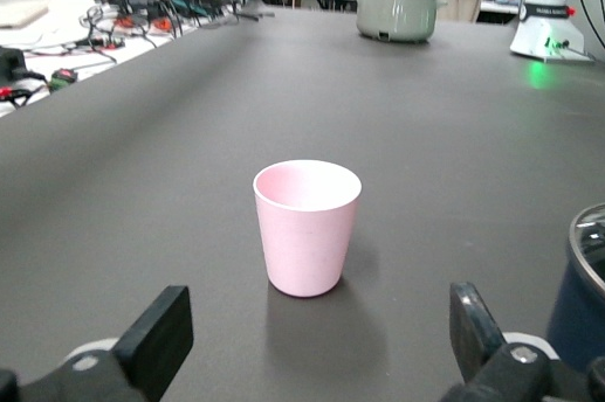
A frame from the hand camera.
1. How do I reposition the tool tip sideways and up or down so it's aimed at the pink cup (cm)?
Left by 2.7 cm and up by 0.3 cm
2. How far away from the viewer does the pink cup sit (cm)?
35.8 cm
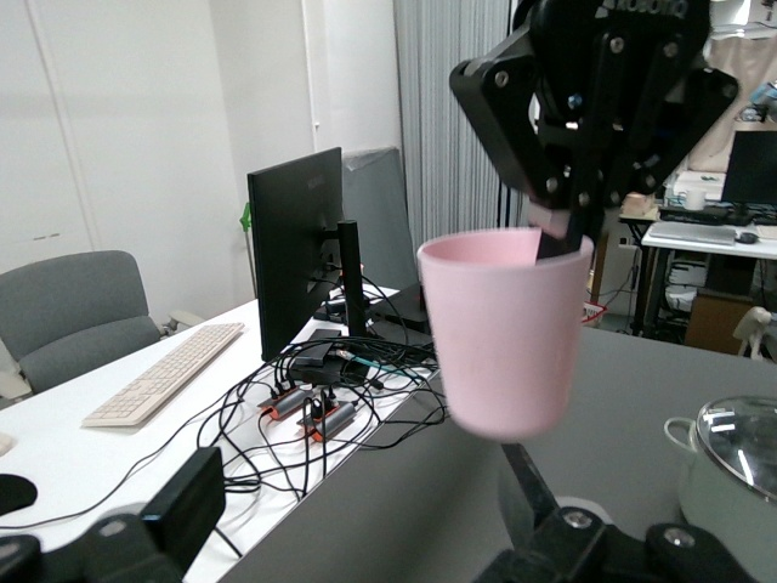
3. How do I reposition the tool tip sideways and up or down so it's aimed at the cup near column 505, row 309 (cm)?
Right by 6.7 cm and up by 4.9 cm
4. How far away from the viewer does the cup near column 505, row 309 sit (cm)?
23.6 cm
